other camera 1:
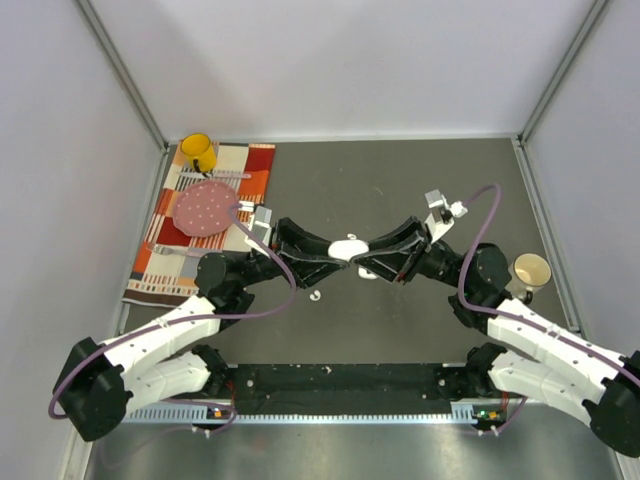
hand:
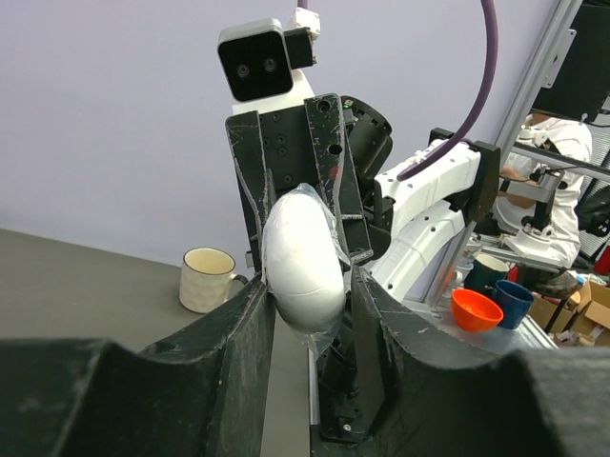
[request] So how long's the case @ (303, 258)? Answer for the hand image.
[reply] 52 mm
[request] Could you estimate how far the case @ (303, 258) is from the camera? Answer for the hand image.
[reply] 116 mm
